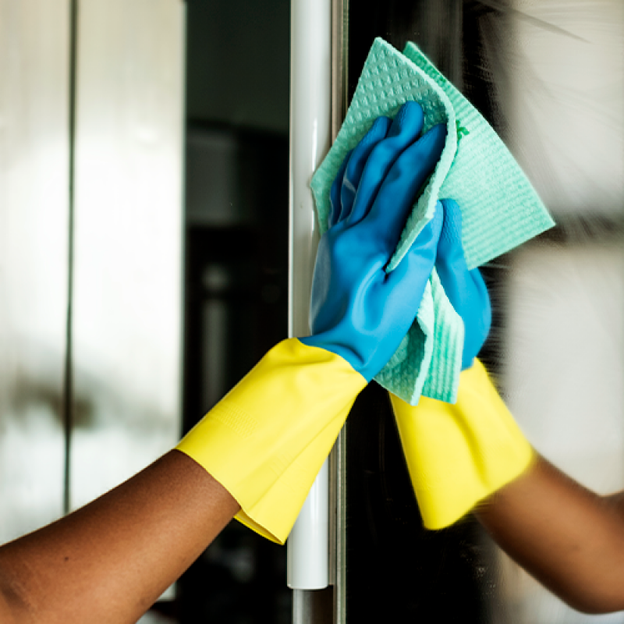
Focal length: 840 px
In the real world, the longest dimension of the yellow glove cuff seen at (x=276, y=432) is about 128 millimetres.
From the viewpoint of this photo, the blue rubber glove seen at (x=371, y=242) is 588 millimetres away.
